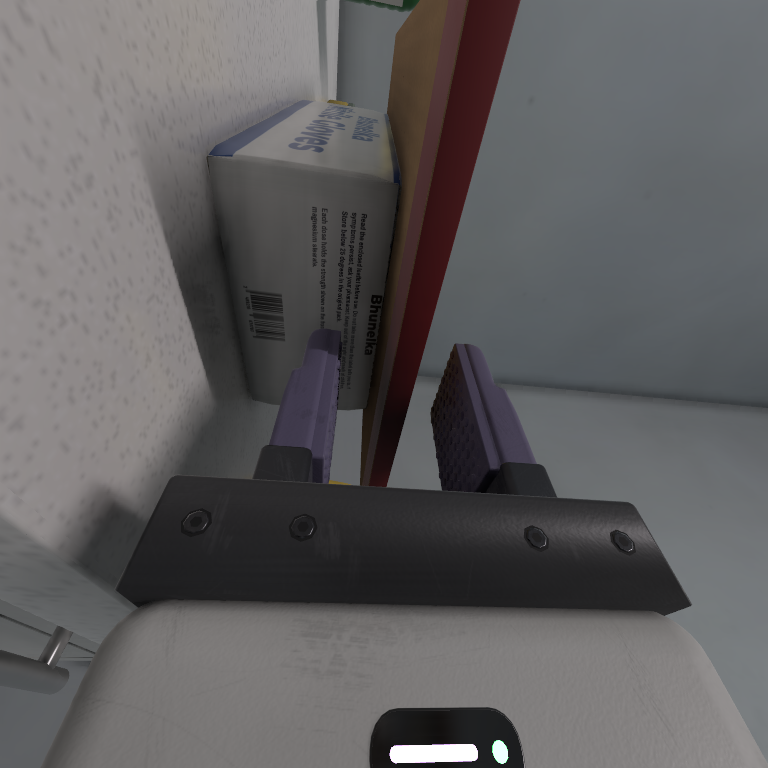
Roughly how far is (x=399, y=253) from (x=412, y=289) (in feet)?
0.10

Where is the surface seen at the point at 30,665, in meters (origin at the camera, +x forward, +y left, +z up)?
(0.179, 0.186, -0.148)

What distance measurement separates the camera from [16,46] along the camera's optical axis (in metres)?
0.05

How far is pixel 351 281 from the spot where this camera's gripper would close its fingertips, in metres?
0.04

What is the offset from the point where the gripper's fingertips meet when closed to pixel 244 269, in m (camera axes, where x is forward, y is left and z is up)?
(0.004, 0.058, 0.043)

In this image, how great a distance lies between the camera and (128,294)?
8.0 cm

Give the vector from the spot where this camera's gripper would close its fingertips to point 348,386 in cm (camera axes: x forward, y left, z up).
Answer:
(4.9, 2.2, -0.4)

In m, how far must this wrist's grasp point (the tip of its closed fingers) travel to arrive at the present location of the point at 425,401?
0.69

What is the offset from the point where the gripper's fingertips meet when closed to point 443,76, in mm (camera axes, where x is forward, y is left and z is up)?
(-66, -9, 56)

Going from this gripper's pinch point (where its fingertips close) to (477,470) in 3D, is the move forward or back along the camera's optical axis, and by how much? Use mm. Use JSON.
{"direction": "back", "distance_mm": 43}

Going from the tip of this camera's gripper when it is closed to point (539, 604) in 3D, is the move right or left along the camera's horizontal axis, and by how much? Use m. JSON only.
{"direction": "right", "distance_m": 0.023}

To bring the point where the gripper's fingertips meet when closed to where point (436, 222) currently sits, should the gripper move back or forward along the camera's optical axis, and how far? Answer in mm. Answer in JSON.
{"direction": "back", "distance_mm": 56}

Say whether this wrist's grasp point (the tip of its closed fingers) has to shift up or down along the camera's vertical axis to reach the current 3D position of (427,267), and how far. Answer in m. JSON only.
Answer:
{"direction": "up", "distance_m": 0.025}

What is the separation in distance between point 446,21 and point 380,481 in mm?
142

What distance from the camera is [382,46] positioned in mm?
458

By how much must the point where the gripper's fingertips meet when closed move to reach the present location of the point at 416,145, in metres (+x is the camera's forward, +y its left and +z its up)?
(-0.038, -0.006, 0.063)

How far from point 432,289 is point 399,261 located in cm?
2.9

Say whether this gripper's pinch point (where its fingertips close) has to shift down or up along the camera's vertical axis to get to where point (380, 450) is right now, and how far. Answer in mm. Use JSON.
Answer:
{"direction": "down", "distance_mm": 29}

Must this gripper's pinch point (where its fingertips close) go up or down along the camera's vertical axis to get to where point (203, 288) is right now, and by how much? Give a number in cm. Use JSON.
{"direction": "up", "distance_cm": 3.0}

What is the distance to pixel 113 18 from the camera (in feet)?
0.22
